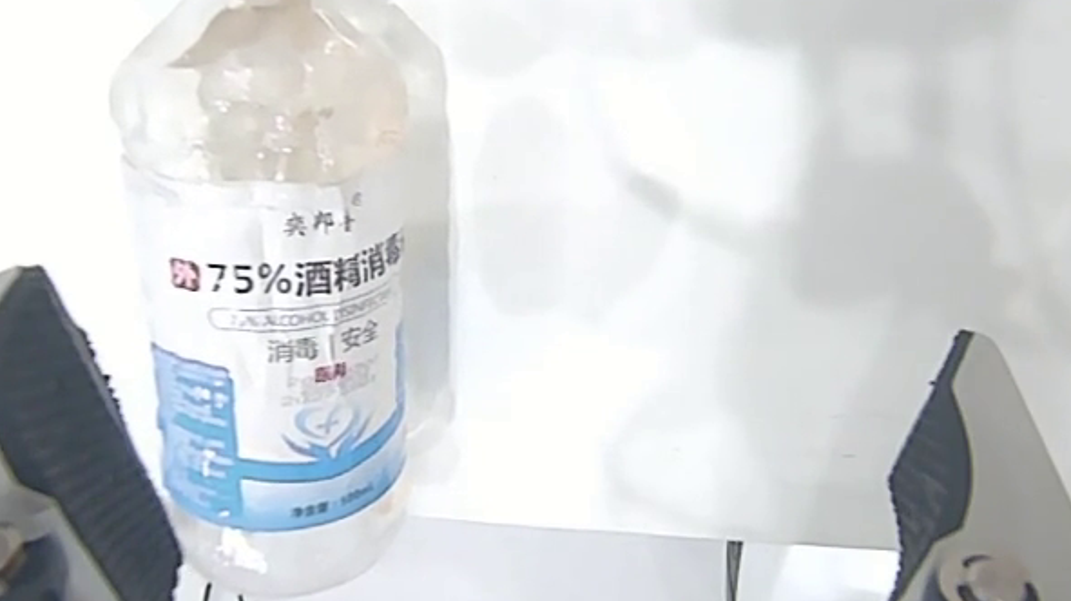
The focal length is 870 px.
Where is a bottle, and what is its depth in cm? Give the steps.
Location: (261, 114)
Opposite edges: (134, 237), (402, 202)
Size in the image = √((402 - 134)² + (237 - 202)²) = 270 px
Physical size ≈ 6.1 cm
Distance from the camera = focal length × physical size / size in the image = 870 × 6.1 / 270 = 19.7 cm
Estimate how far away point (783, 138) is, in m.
0.212
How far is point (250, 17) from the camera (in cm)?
18.7
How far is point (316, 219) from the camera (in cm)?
18.9
